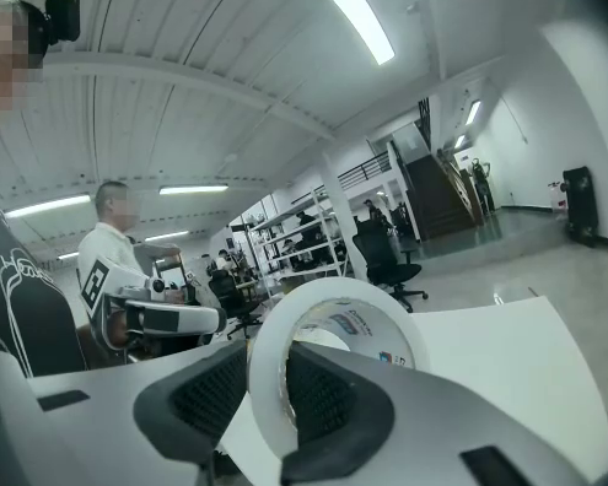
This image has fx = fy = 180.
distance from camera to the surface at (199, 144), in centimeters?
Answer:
Approximately 188.7 cm.
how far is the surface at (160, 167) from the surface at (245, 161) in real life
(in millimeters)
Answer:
Approximately 1304 mm.
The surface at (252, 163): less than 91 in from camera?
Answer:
No.
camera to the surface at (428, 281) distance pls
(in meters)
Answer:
Approximately 2.280 m.
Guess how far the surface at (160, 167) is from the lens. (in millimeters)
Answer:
Approximately 1890 mm.
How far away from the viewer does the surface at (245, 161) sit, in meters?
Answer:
Approximately 2.759 m.
